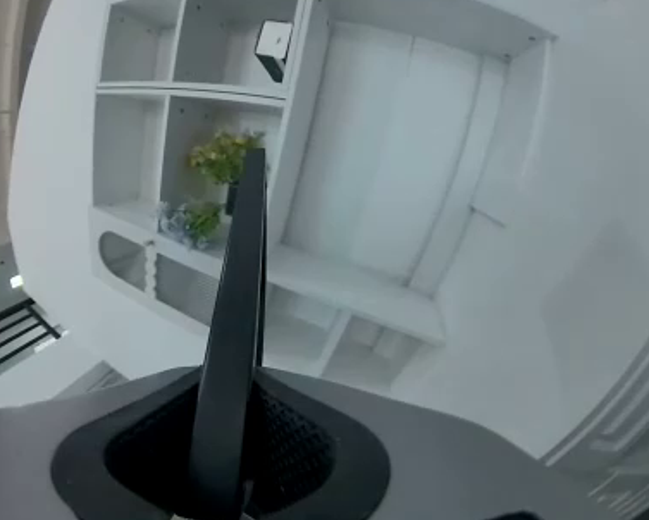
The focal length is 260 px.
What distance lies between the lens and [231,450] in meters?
0.068

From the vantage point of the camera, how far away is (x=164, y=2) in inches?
10.43

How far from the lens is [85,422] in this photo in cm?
4.4

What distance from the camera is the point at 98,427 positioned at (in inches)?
1.74

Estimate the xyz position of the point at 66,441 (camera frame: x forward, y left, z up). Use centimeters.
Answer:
(3.5, 5.5, -4.6)

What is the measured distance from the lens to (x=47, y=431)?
3.4 cm

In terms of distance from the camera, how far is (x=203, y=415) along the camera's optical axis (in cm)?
7.2

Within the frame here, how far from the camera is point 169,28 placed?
34.6 cm

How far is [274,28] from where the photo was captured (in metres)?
0.255

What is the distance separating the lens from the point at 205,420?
7.2 centimetres
